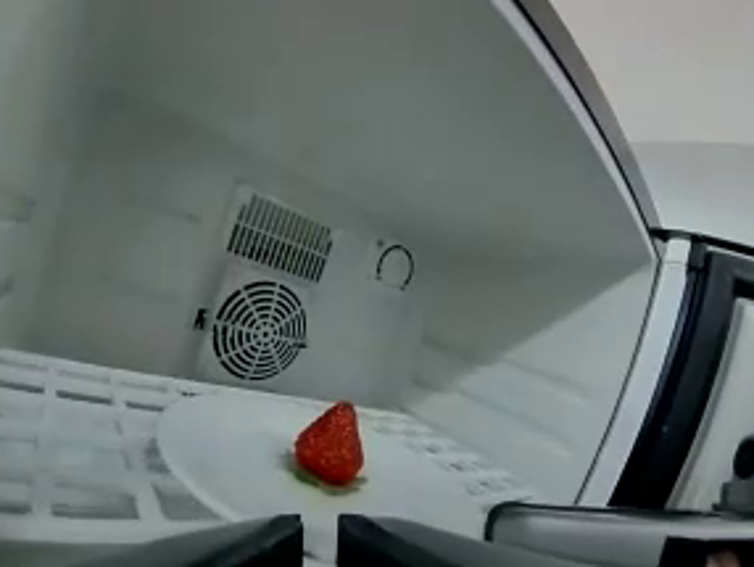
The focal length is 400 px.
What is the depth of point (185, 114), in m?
0.239
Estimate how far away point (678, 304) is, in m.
0.226
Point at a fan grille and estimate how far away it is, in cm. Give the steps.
Position in the image: (259, 320)
Edges: (212, 330), (304, 330)
Size in pixels = 304 - 212 = 92 px
Actual size ≈ 7.5 cm
Distance = focal length · actual size / size in pixels = 400 · 7.5 / 92 = 32.6 cm
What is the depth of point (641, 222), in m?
0.204
